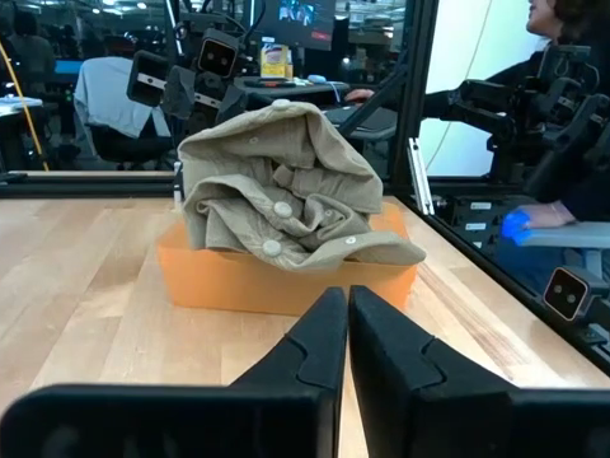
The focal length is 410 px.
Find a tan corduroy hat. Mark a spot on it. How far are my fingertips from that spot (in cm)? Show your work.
Where the fingertips would meet: at (347, 304), depth: about 11.0 cm
Tan corduroy hat: at (282, 185), depth: about 42.4 cm
Ahead = object depth - fingertip depth = 42.4 - 11.0 = 31.4 cm
Right of the fingertips: about -3.8 cm
Down from the fingertips: about -6.8 cm
Total distance = sqrt(ahead^2 + right^2 + down^2) = sqrt(31.4^2 + (-3.8)^2 + (-6.8)^2) = 32.4 cm
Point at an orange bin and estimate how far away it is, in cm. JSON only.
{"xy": [214, 280], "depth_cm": 41.3}
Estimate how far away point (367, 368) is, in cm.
8.3
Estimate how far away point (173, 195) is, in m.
0.757
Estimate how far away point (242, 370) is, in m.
0.336
